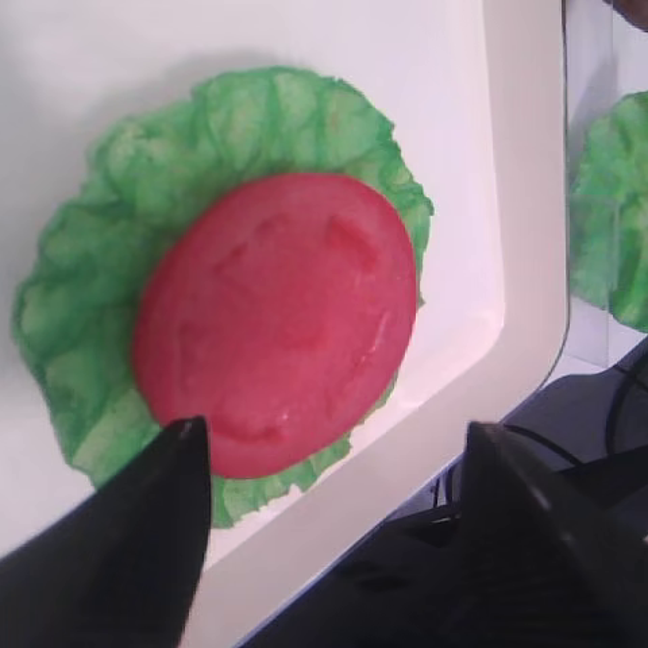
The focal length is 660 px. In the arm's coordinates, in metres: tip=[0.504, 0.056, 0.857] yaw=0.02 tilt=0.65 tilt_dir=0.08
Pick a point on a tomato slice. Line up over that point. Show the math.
Tomato slice: pixel (278, 321)
Going straight down, the gripper lands at: (217, 361)
Gap right in the picture ≈ 0.017 m
Gap up in the picture ≈ 0.006 m
Picture right, in the arm's axes = (cos(yaw), sin(yaw)) = (cos(0.02), sin(0.02)) = (1.000, 0.020)
Picture up, in the arm's axes = (-sin(yaw), cos(yaw)) = (-0.020, 1.000)
Move = gap right * picture right + gap up * picture up = 0.017 * (1.000, 0.020) + 0.006 * (-0.020, 1.000) = (0.017, 0.006) m
Target = tip + move = (0.504, 0.056) + (0.017, 0.006) = (0.521, 0.062) m
Length of the move = sqrt(0.017^2 + 0.006^2) = 0.018 m
Already lined up (within 0.02 m)? 0.018 < 0.02, so yes
